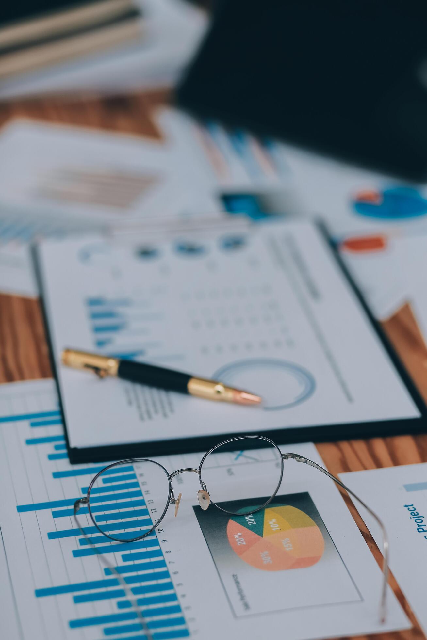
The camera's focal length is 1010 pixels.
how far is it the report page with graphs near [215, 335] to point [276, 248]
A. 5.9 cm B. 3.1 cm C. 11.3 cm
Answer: C
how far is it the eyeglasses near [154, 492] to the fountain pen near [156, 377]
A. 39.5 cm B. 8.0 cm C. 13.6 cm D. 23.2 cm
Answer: B
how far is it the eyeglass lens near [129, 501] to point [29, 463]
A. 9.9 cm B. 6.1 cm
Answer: B
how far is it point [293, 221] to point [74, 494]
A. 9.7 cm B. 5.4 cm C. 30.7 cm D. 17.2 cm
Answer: C
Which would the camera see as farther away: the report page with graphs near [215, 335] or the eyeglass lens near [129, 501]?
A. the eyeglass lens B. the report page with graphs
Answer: B
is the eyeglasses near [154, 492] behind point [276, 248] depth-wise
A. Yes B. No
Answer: B
